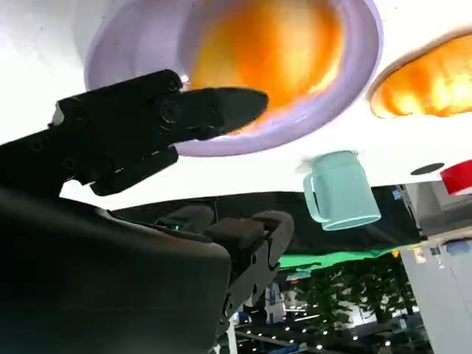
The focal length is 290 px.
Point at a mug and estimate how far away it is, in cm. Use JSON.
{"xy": [341, 203], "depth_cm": 37.8}
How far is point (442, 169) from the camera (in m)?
0.569
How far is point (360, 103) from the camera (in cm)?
28.9
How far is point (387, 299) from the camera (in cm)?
364.7
